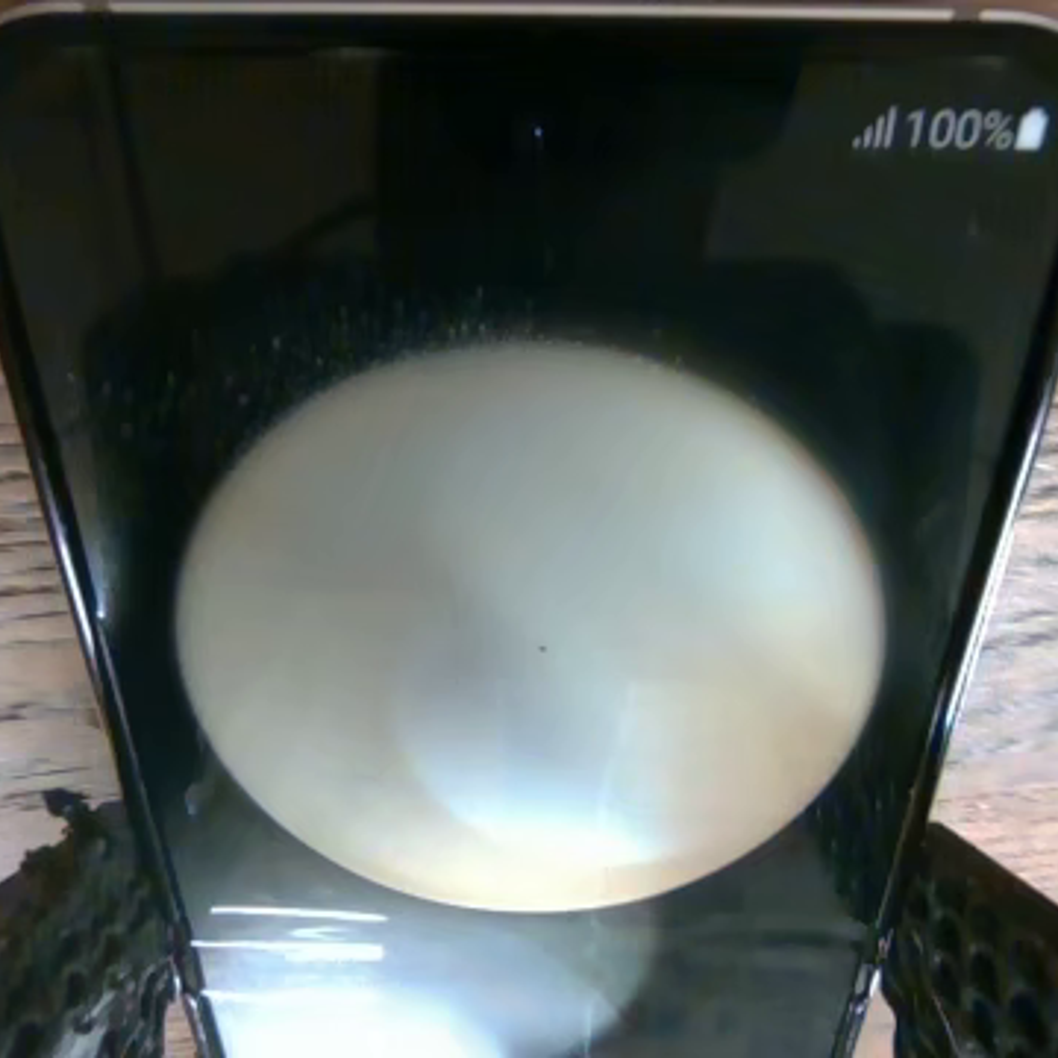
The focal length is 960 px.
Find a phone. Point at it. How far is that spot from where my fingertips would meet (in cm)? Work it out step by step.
Where the fingertips would meet: at (535, 869), depth ≈ 9.5 cm
Phone: at (671, 218), depth ≈ 6.3 cm
Ahead = object depth − fingertip depth = 6.3 − 9.5 = -3.2 cm
Right of the fingertips ≈ 0.9 cm
Down from the fingertips ≈ -5.4 cm
Distance = √(ahead² + right² + down²) = √((-3.2)² + 0.9² + (-5.4)²) = 6.3 cm
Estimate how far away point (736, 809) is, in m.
0.083
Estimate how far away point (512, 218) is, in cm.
6.3
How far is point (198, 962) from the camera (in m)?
0.095
